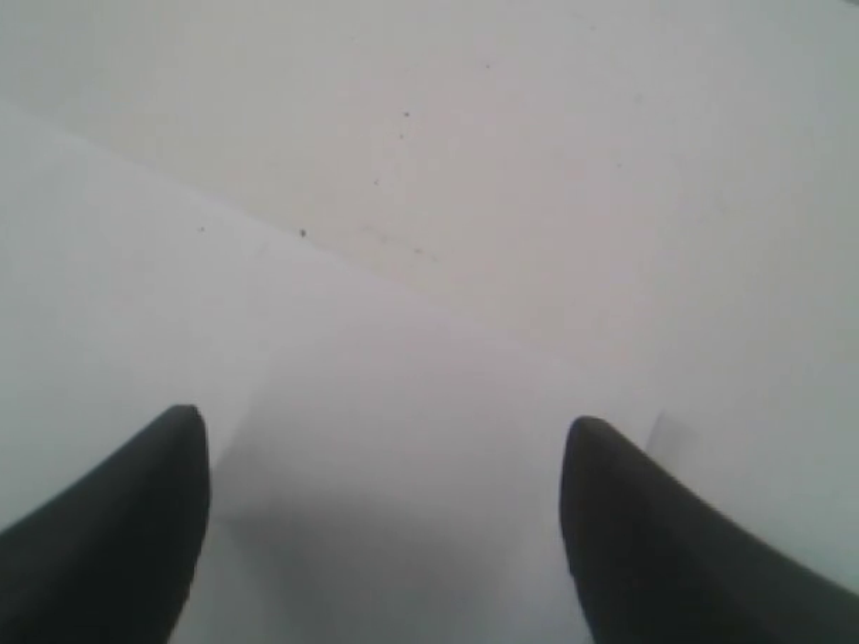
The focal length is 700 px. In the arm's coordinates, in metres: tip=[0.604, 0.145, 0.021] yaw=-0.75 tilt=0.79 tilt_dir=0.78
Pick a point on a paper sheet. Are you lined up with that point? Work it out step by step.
Paper sheet: pixel (95, 285)
Where the gripper would land if lowered vertically: (394, 515)
Gap right in the picture ≈ -0.067 m
Gap up in the picture ≈ 0.048 m
Picture right, in the arm's axes = (cos(yaw), sin(yaw)) = (cos(-0.75), sin(-0.75)) = (0.732, -0.682)
Picture up, in the arm's axes = (-sin(yaw), cos(yaw)) = (0.682, 0.732)
Move = gap right × picture right + gap up × picture up = -0.067 × (0.732, -0.682) + 0.048 × (0.682, 0.732) = (-0.016, 0.081) m
New position = tip + move = (0.604, 0.145) + (-0.016, 0.081) = (0.588, 0.226) m
Length of the move = √((-0.016)² + 0.081²) = 0.083 m
Lined up (within 0.02 m)? 0.083 ≥ 0.02, so no
